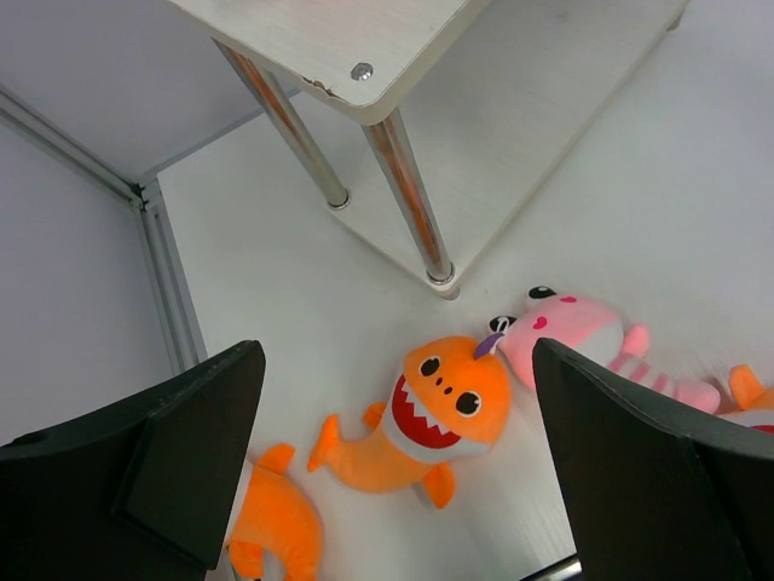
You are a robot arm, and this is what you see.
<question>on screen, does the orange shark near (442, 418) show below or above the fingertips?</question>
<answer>Below</answer>
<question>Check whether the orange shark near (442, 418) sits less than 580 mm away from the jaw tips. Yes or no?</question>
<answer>Yes</answer>
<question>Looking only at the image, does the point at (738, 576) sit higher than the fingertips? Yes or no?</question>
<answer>No</answer>
